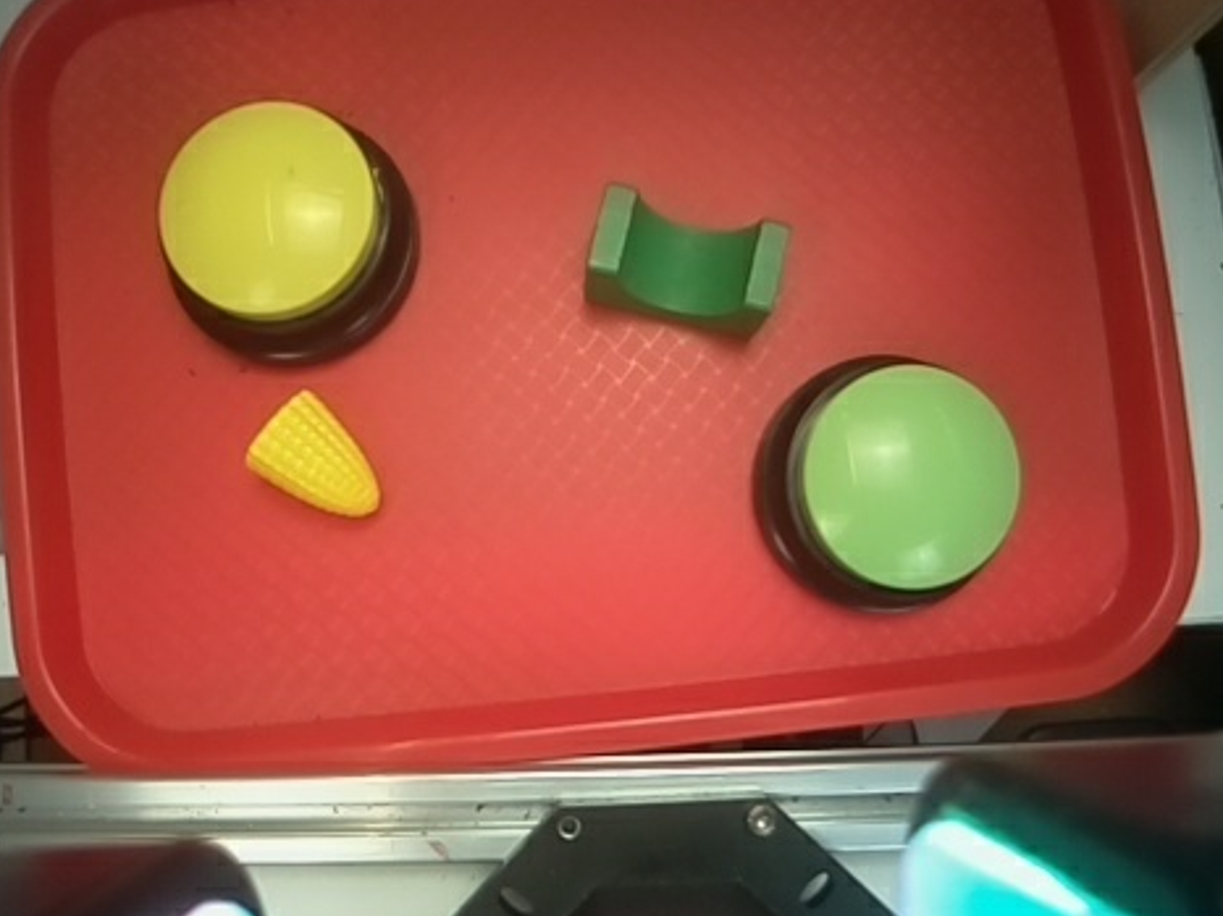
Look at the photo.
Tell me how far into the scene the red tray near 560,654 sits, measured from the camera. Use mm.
approx. 286mm
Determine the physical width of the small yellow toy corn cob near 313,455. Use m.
approx. 0.026m
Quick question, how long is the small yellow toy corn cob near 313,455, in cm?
approx. 4.2cm
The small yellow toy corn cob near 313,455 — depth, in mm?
approx. 270mm
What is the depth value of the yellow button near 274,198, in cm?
approx. 25.4cm
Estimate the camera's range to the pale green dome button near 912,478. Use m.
approx. 0.249m
